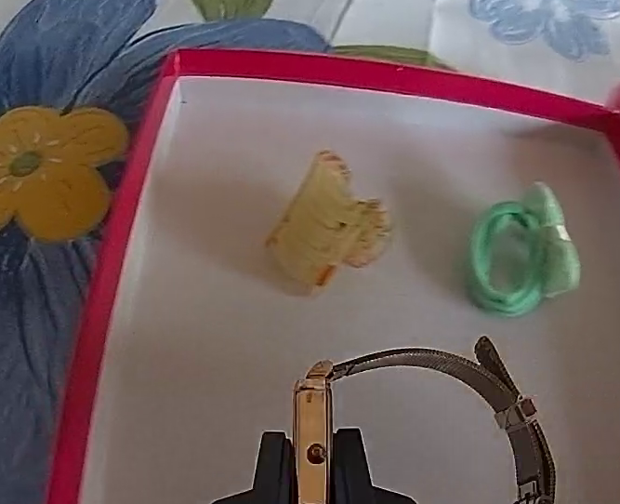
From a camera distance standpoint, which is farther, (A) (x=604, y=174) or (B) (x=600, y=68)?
(B) (x=600, y=68)

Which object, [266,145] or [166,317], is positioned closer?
[166,317]

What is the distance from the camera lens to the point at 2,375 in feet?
0.546

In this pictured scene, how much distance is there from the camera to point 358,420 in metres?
0.168

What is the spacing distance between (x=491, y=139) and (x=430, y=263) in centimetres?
7.8

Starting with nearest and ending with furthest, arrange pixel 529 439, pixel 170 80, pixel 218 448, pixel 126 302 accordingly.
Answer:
1. pixel 529 439
2. pixel 218 448
3. pixel 126 302
4. pixel 170 80

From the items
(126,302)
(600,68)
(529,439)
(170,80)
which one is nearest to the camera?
(529,439)

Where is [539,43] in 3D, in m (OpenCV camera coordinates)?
(0.136, -0.127, 0.309)

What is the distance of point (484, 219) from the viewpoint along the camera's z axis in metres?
0.206

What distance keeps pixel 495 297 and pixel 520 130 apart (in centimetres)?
9.9

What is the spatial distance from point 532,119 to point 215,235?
157mm

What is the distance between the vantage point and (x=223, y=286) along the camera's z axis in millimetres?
191

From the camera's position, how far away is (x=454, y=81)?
241 millimetres

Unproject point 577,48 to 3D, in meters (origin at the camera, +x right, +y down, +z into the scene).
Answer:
(0.162, -0.127, 0.308)

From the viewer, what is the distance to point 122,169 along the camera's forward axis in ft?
0.717

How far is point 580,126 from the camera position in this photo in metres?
0.252

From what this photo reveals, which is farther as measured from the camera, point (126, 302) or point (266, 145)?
point (266, 145)

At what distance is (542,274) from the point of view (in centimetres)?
19.6

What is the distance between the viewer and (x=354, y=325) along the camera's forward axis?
188 mm

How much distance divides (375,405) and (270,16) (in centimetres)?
21.0

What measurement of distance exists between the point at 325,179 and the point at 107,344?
84 millimetres

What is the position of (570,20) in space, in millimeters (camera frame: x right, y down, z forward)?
(163, -149, 315)

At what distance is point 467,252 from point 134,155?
126 millimetres
